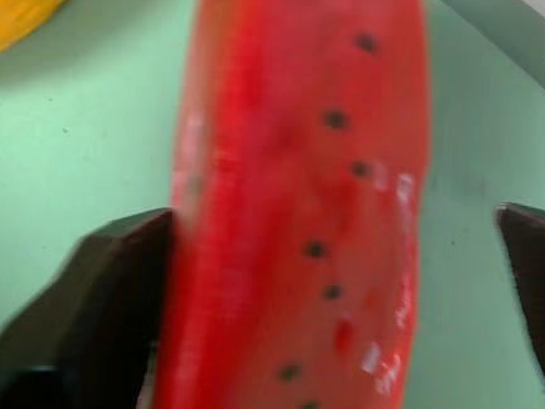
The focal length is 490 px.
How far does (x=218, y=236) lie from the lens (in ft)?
0.23

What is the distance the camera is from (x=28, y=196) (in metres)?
0.13

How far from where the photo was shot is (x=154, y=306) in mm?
79

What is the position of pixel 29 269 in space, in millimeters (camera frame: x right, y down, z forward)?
(-63, 17, 130)

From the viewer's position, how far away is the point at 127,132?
0.426 feet

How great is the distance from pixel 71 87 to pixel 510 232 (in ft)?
0.37

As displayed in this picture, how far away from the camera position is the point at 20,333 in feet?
0.20

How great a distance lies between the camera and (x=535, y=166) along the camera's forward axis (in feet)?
0.39

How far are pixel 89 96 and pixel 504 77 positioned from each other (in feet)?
0.36

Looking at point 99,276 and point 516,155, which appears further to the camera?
point 516,155

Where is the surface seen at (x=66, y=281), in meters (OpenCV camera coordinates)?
(-0.028, 0.010, 0.067)

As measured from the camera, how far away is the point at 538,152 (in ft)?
0.40

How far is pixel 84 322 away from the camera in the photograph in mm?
62

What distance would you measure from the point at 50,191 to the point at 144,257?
2.75 inches

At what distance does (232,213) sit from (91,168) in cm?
7.4

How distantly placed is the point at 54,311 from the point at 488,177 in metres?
0.10

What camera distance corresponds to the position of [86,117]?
0.432ft

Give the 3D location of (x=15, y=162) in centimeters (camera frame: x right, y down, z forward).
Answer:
(-6.9, -1.1, 13.4)

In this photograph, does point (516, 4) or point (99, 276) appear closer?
point (99, 276)
